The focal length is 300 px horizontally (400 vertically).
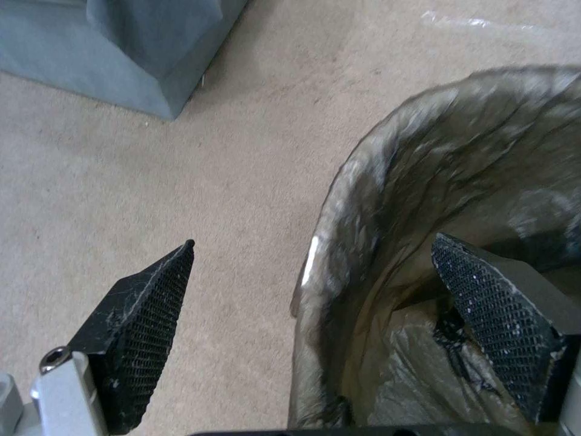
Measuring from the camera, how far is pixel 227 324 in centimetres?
42.3

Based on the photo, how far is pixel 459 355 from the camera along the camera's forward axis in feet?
1.120

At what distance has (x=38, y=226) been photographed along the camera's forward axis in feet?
1.714

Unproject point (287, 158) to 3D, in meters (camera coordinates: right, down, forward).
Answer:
(-0.004, -0.083, 0.529)

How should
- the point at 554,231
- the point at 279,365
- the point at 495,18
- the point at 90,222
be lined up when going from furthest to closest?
the point at 495,18 → the point at 90,222 → the point at 279,365 → the point at 554,231

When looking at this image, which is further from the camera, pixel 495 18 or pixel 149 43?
pixel 495 18

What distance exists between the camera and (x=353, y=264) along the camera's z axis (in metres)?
0.170

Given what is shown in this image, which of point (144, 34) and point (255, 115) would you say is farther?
point (255, 115)

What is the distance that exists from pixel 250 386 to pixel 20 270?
423 millimetres

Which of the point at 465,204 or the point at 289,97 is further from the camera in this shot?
the point at 289,97

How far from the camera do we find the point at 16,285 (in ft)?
1.565

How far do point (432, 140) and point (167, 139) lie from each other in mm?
513

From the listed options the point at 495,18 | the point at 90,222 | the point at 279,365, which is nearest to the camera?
the point at 279,365

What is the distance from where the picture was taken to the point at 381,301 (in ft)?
1.046

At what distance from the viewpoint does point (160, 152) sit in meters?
0.567

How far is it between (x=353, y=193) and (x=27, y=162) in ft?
2.289

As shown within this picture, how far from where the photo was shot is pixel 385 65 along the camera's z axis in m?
0.592

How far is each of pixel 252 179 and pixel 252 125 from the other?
0.098 metres

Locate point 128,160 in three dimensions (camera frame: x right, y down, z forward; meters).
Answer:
(-0.310, -0.086, 0.566)

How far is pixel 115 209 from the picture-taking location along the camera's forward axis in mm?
524

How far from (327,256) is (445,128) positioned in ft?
0.353

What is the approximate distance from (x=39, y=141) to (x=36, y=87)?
0.147m

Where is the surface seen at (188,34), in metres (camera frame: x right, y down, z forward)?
(-0.160, -0.221, 0.466)
